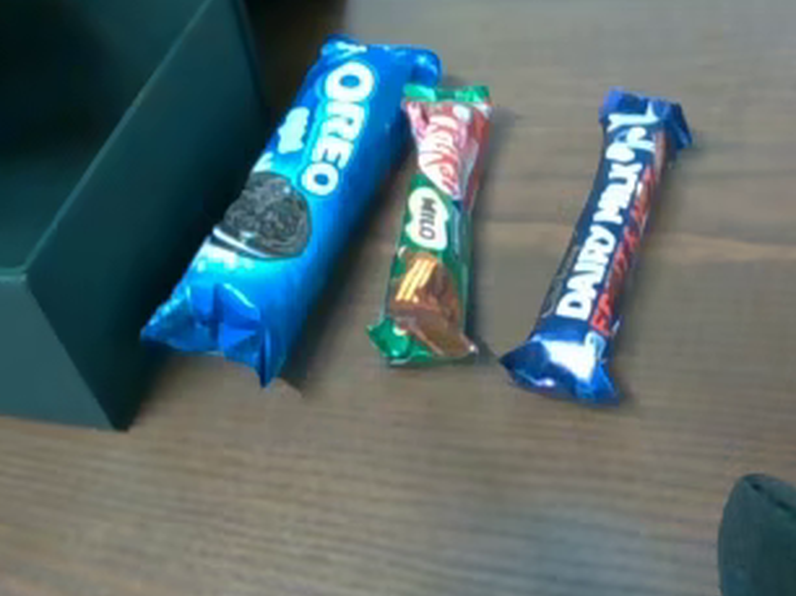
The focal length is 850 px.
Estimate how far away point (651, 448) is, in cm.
24.8
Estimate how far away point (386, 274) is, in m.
0.324
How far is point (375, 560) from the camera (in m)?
0.241
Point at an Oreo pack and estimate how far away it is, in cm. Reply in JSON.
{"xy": [235, 308], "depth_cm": 27.3}
